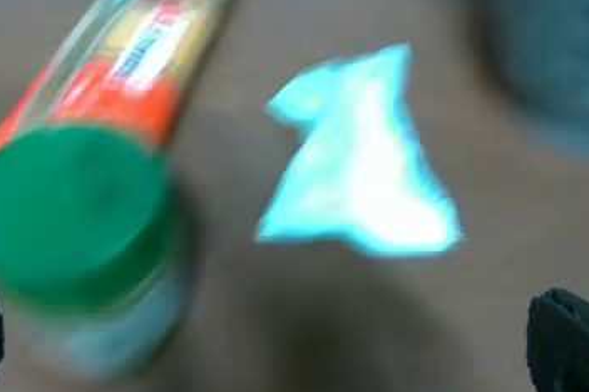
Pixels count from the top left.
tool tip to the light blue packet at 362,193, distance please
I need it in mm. 152 mm.
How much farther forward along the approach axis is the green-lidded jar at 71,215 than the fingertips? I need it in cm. 7.1 cm.
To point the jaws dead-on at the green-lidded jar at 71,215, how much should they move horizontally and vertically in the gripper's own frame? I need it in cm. Left 6.0 cm / down 3.0 cm.
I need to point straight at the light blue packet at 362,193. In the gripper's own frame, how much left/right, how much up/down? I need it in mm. Right 45 mm / down 61 mm.
